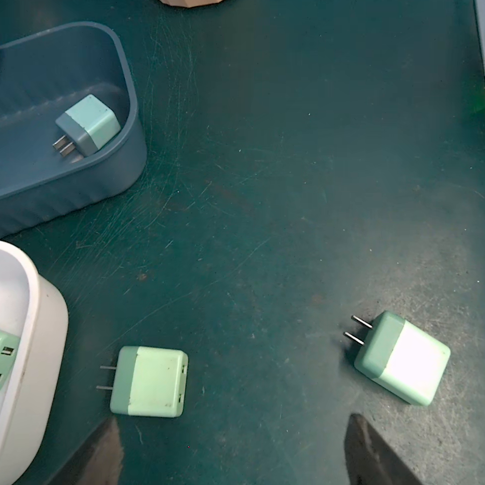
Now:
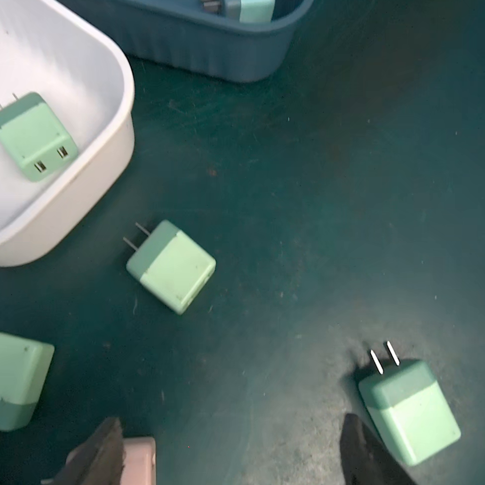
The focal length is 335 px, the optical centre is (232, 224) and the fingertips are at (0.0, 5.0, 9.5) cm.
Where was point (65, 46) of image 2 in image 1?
out of view
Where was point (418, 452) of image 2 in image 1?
[427, 390]
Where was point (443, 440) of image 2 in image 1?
[440, 365]
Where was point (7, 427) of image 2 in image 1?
out of view
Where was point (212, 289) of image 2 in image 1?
[196, 373]
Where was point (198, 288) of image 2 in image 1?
[181, 384]
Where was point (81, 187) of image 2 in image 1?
[37, 368]
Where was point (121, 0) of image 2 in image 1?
out of view
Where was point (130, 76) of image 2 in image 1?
[25, 256]
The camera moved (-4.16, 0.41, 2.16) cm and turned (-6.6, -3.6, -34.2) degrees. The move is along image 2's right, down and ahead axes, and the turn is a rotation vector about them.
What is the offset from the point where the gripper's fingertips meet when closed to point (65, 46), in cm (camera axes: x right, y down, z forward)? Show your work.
In image 1: out of view, so can't triangulate
Depth by eye ≈ 23.9 cm
Right of the camera ≈ -12.0 cm
Down from the camera ≈ -12.0 cm
From the fingertips = (right, down, depth) - fingertips = (-12.0, -12.0, 23.9) - (0.0, 5.0, 9.5) = (-12.0, -17.0, 14.4) cm
Between the fingers? no
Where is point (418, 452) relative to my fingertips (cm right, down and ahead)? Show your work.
In image 1: (427, 390)
Lens distortion: small, but non-square pixels can throw off triangulation
Depth by eye ≈ 19.2 cm
Right of the camera ≈ 10.7 cm
Down from the camera ≈ 12.2 cm
From the fingertips = (right, down, depth) - fingertips = (10.7, 12.2, 19.2) - (0.0, 5.0, 9.5) = (10.7, 7.2, 9.7) cm
Between the fingers? no
